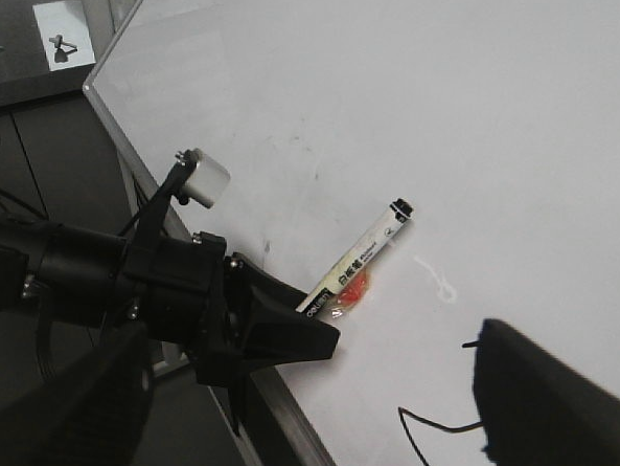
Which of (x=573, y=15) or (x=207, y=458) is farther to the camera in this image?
(x=573, y=15)

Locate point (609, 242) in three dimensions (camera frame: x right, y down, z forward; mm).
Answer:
(154, 5, 264)

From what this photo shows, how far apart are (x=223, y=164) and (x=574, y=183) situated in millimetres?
330

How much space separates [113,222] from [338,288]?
84.8 cm

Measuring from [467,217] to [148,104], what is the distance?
18.75 inches

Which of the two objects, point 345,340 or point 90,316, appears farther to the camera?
point 345,340

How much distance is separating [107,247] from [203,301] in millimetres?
61

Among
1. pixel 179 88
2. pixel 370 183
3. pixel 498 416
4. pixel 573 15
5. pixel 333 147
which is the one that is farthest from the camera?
pixel 179 88

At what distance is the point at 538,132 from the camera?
0.306 m

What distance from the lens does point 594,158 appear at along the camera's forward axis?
28.0cm

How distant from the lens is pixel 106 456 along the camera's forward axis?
0.217ft

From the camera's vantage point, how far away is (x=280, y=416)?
1.208 ft

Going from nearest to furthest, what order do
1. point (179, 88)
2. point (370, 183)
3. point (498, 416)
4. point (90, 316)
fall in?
point (498, 416) < point (90, 316) < point (370, 183) < point (179, 88)

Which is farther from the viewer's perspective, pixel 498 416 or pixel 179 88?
pixel 179 88

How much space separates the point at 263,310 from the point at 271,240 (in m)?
0.148

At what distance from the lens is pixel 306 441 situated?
350mm

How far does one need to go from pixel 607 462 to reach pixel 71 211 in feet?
3.590

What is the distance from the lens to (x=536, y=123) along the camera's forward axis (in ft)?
1.012

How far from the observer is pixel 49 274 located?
0.275m

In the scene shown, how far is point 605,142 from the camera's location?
27.9 centimetres

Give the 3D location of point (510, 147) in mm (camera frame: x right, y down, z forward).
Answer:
(125, -53, 315)

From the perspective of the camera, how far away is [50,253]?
27.5 cm

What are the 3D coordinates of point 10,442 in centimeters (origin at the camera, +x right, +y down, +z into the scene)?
(-3.7, 2.6, 6.6)
